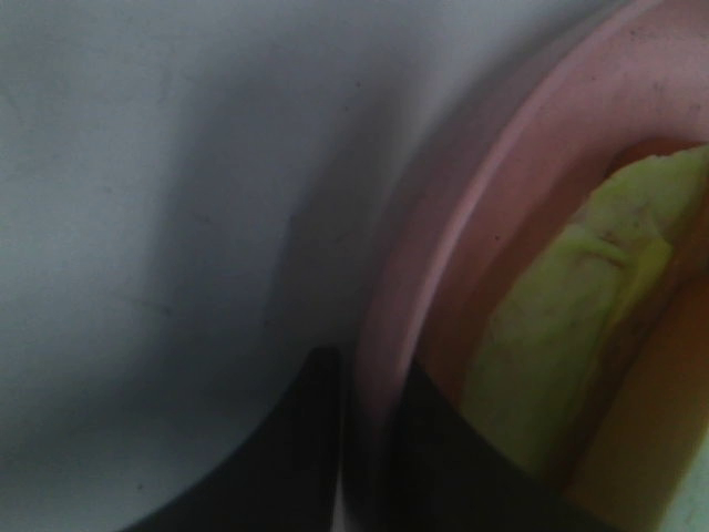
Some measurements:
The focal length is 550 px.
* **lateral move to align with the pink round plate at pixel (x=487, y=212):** Right 3 centimeters
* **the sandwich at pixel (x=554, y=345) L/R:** Right
